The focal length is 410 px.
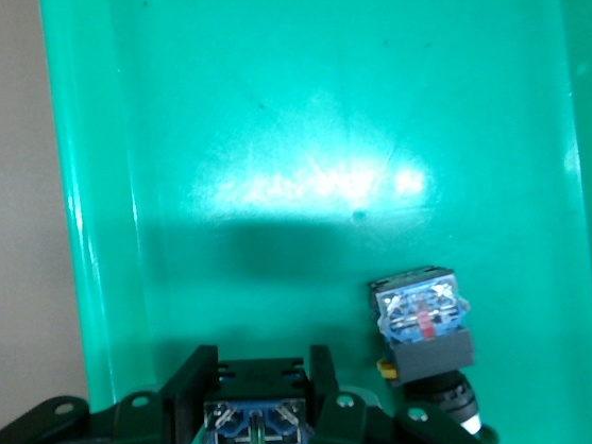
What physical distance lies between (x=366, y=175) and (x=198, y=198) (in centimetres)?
8.1

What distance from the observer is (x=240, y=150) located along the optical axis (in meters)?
0.196

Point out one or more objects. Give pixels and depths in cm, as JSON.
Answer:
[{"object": "button", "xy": [251, 426], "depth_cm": 13.1}]

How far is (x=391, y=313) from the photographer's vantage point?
0.170 meters

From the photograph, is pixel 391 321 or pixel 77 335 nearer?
pixel 391 321

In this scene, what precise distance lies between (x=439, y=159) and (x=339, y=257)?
6.6 centimetres

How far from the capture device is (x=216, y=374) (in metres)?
0.151

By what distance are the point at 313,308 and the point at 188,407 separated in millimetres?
85

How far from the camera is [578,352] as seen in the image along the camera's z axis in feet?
0.641

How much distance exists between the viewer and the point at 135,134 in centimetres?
19.5

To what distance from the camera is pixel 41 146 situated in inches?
7.74

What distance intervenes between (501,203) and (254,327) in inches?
5.18

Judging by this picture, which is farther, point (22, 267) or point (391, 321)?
point (22, 267)

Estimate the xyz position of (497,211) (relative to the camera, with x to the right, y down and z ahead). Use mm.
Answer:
(96, -5, 196)

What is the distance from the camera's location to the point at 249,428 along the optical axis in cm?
13.1

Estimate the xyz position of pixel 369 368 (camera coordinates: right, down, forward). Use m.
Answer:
(0.035, 0.070, 0.198)

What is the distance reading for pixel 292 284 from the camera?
0.646ft
